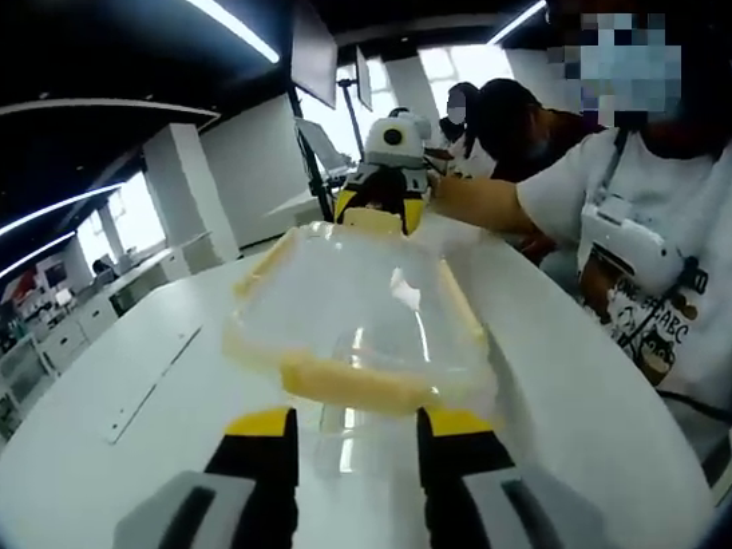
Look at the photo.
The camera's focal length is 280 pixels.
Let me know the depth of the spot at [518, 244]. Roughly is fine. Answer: About 28 in.
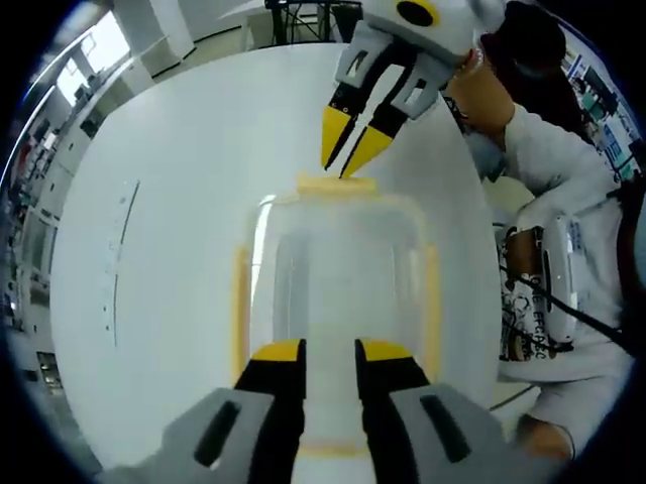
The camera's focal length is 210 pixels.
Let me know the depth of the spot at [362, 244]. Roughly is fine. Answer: About 9 in.
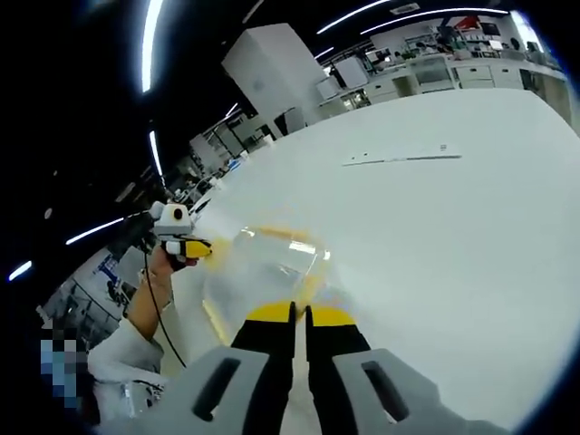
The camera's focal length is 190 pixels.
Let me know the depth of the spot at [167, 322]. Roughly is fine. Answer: About 16 in.
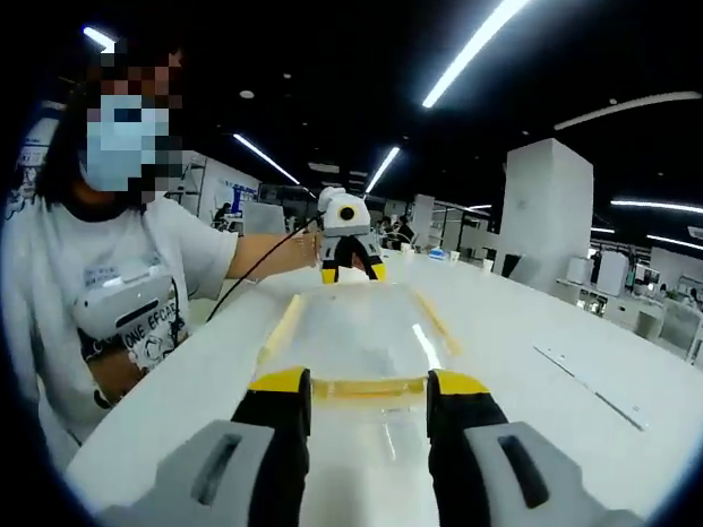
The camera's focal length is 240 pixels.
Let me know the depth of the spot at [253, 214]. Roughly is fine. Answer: About 72 in.
